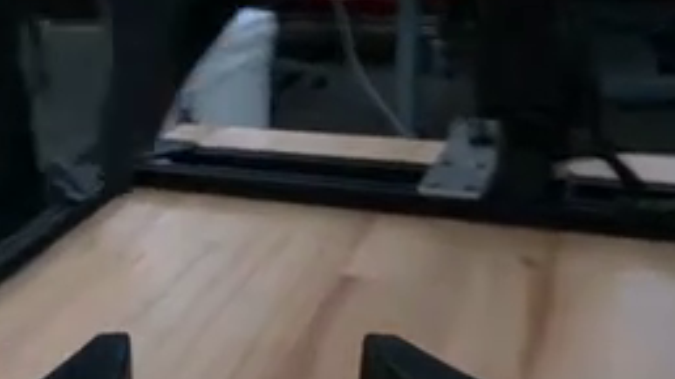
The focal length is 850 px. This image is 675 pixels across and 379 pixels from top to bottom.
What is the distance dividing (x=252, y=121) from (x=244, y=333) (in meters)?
2.10

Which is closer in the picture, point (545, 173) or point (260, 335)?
point (260, 335)

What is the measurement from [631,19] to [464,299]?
2827 mm

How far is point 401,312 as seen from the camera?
0.59m

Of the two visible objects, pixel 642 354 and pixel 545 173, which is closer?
pixel 642 354

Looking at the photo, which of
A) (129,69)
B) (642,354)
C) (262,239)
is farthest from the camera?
(262,239)

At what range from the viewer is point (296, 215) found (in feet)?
2.44

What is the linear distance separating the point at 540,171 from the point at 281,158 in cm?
24.5

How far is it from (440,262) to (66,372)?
58.7cm

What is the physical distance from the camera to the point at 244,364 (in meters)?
0.54

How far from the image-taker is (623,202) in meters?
0.71

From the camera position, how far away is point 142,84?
0.629 ft

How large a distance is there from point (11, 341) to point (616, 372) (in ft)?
1.28

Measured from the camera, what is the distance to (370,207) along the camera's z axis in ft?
2.46

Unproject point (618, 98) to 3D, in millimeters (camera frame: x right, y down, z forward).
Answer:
(943, -311, 3160)

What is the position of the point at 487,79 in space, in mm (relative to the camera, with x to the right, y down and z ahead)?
(110, -83, 681)

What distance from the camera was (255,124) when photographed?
2.65 metres

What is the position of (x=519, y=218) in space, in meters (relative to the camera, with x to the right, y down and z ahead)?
(0.140, 0.024, 0.715)

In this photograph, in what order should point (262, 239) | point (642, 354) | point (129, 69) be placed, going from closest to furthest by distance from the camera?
point (129, 69) < point (642, 354) < point (262, 239)

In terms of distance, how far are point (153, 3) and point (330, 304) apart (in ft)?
1.42

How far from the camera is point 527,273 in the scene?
0.65m

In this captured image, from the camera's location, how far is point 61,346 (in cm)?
55.4

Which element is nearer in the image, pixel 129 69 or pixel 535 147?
pixel 129 69
